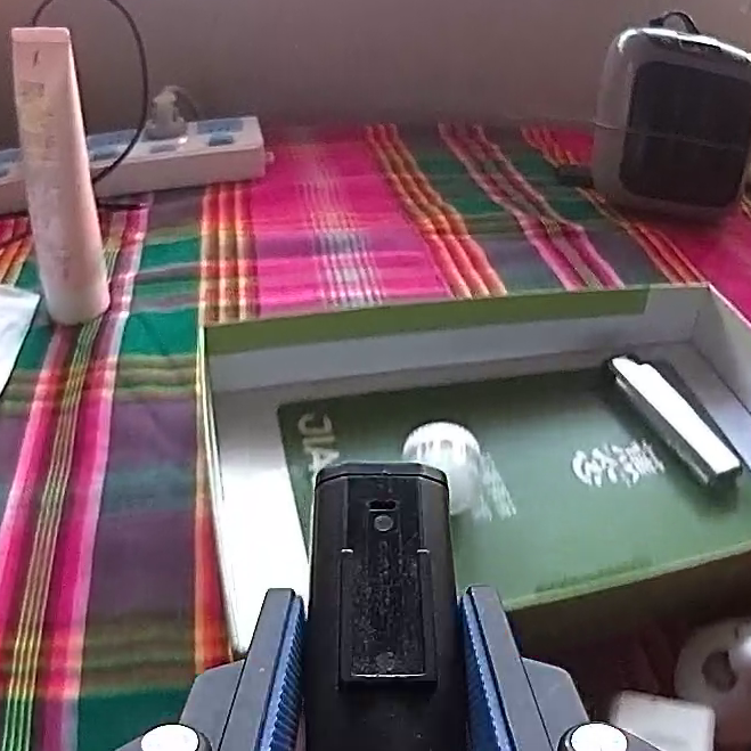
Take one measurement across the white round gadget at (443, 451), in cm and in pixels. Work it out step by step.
Actual size: about 3.1 cm
Edge pixels: (423, 425), (479, 496)
Size in the image = sqrt((479 - 423)^2 + (496 - 425)^2) = 90 px
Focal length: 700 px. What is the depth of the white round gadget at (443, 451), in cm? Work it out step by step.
Depth = focal length * actual size / size in the image = 700 * 3.1 / 90 = 24.1 cm
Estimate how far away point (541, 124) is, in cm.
59.6
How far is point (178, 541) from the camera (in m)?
0.232
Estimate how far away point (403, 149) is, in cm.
52.7
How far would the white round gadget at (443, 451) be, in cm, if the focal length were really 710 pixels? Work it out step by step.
Depth = focal length * actual size / size in the image = 710 * 3.1 / 90 = 24.5 cm
